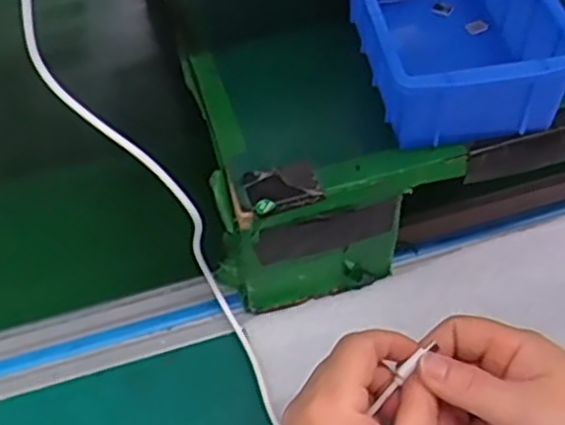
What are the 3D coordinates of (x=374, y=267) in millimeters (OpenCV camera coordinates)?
(56, 34, 455)

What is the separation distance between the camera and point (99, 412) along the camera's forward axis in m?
0.418

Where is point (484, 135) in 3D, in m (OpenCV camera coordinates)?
(0.108, -0.041, 0.397)

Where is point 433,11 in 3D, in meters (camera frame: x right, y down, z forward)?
(0.095, -0.127, 0.464)

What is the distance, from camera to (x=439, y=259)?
18.59 inches

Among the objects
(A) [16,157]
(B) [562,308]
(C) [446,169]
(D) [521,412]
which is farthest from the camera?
(A) [16,157]

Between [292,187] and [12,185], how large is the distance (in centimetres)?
25.2

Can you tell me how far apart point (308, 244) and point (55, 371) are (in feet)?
0.554

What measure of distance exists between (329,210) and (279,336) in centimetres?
9.4

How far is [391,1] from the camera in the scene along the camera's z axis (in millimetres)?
462

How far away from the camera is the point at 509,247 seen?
18.59 inches

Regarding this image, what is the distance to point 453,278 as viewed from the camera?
46.0 cm

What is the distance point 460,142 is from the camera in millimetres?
402

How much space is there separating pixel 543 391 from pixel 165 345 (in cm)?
21.7

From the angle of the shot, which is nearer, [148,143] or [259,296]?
[259,296]

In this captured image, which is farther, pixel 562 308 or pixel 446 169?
pixel 562 308

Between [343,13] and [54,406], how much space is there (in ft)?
0.952

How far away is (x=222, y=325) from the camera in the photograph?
451 millimetres

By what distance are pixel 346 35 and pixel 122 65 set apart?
21.1cm

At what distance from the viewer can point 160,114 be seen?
0.576 m

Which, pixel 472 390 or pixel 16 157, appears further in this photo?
pixel 16 157

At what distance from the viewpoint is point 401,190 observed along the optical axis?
0.398m

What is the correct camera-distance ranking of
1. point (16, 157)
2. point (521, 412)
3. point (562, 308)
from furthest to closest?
point (16, 157) > point (562, 308) > point (521, 412)
